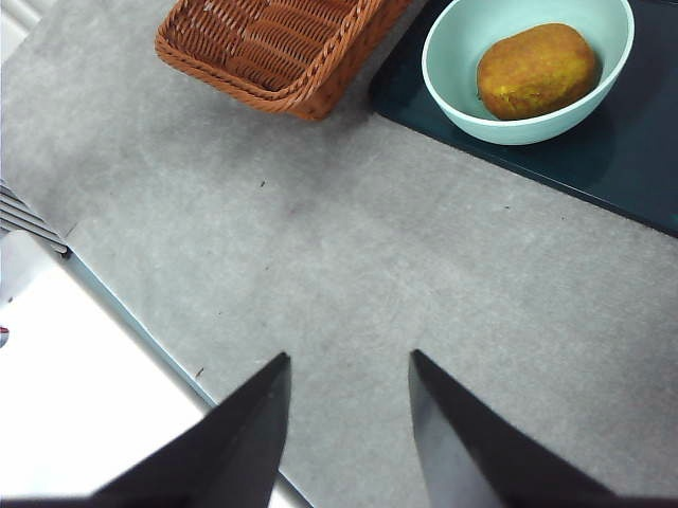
In the end effector's frame, where vertically is the brown-tan fruit at (x=540, y=69) compared with the gripper's line of pointing? Measure in cm. Return JSON. Use signs: + is down. -> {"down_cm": -7.1}
Need the left-right offset of the dark teal plate at (x=616, y=161) wrt the fingertips. Measure in cm. Return JSON. Use signs: + is left. -> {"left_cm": -16.6}
find the forward offset of the brown-tan fruit at (x=540, y=69) from the fingertips along the gripper's axis
Measure in cm. Return JSON. -> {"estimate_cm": 20.9}
